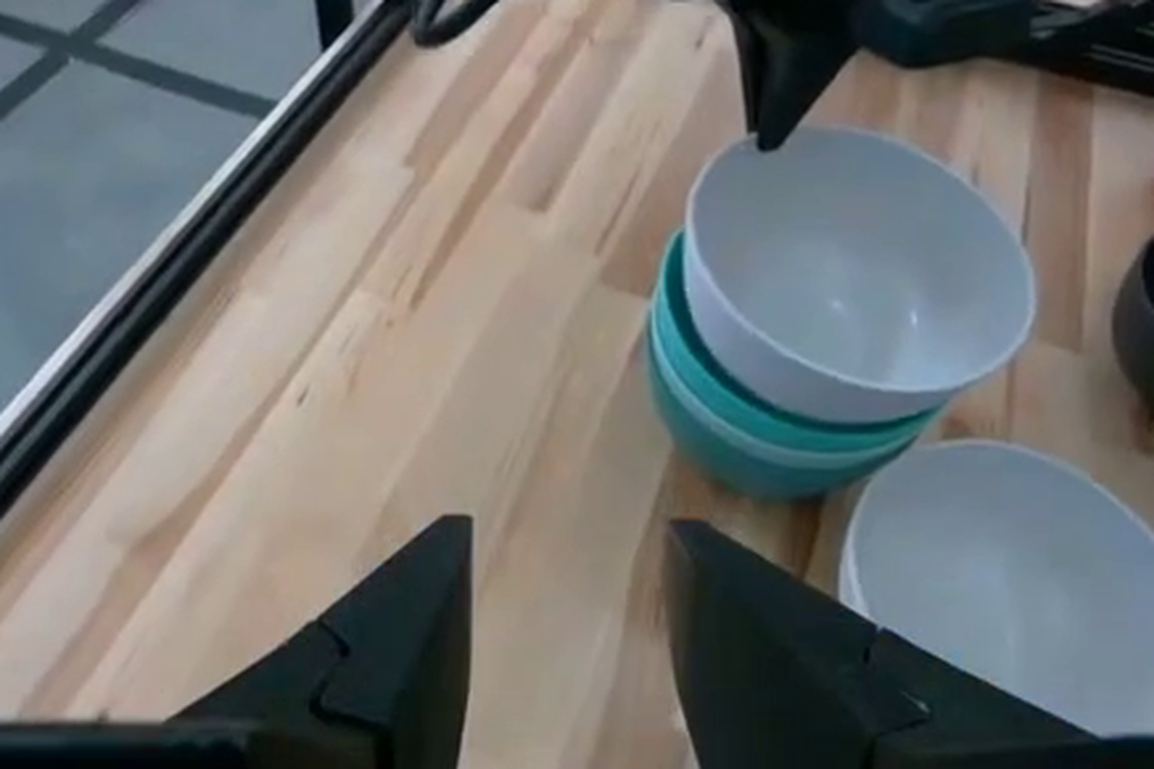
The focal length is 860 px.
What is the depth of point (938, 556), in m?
0.438
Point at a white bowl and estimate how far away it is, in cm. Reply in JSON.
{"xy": [859, 270], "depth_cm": 42.9}
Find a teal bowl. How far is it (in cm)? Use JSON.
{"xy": [759, 421], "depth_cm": 38.7}
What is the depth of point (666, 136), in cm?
64.3
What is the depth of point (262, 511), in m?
0.462
